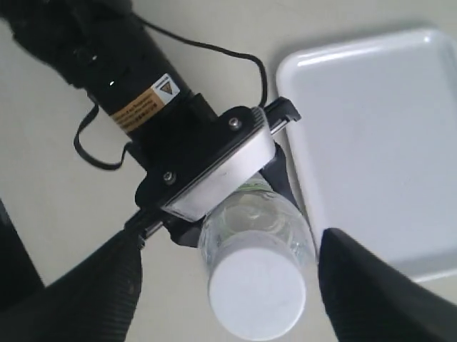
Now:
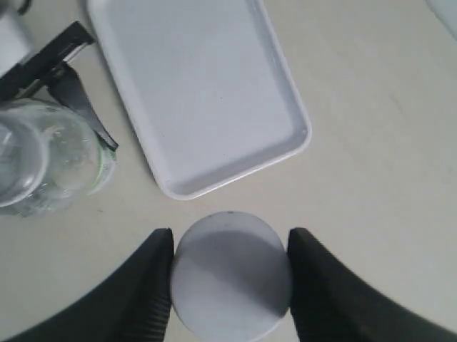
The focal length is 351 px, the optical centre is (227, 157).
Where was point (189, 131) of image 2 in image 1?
[365, 215]
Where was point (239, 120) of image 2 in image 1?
[427, 212]
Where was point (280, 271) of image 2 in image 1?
on the gripper
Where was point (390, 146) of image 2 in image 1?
out of view
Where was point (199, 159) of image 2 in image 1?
[372, 249]
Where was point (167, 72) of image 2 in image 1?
[350, 147]
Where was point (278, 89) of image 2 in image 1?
out of view
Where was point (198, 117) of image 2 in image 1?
[377, 201]
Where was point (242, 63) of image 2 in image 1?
[439, 147]
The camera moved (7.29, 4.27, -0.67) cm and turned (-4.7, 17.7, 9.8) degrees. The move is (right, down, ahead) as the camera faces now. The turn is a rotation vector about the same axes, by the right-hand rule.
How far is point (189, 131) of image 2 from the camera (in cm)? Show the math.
Match in image 1: (365, 215)
Lens distortion: small
With the camera's turn undone = (365, 215) rotated by (4.7, -17.7, -9.8) degrees = (255, 169)
Shift in x = 255 - 189 = 66 px
Pixels from centre = 255 - 227 = 28 px
Depth = (focal length * move right - pixels from centre * move ahead) / shift = (351 * 7.29 - 28 * (-0.67)) / 66 = (2558.79 - (-18.76)) / 66 = 2577.55 / 66 = 39.1 cm
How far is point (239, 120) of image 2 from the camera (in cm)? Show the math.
Match in image 1: (427, 212)
Lens distortion: small
With the camera's turn undone = (427, 212) rotated by (4.7, -17.7, -9.8) degrees = (304, 156)
Shift in x = 304 - 239 = 65 px
Pixels from centre = 304 - 227 = 77 px
Depth = (focal length * move right - pixels from centre * move ahead) / shift = (351 * 7.29 - 77 * (-0.67)) / 65 = (2558.79 - (-51.59)) / 65 = 2610.38 / 65 = 40.2 cm
